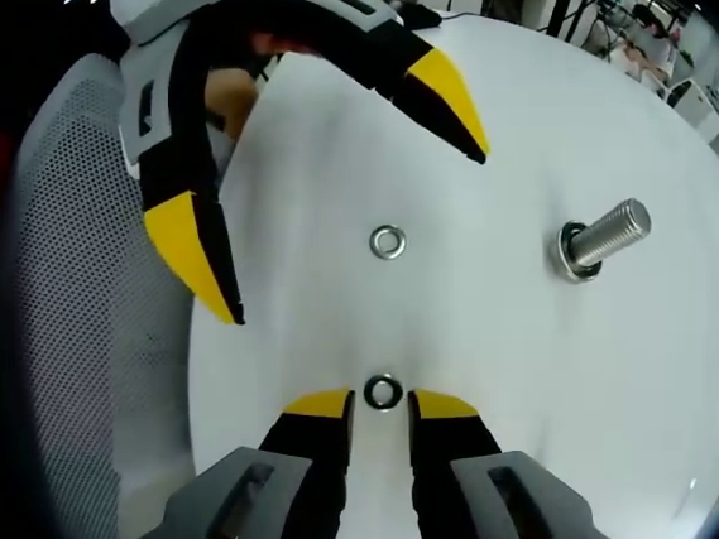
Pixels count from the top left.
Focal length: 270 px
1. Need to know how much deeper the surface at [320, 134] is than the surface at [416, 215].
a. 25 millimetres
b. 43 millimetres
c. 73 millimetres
a.
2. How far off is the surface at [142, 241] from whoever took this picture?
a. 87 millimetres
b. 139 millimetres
b.
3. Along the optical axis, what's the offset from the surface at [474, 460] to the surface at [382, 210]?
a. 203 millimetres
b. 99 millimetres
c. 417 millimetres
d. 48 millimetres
b.
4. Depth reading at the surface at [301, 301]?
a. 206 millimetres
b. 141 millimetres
b.
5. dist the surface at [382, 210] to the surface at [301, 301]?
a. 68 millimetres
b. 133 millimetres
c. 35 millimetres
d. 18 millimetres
a.
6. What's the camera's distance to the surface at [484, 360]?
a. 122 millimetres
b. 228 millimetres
a.
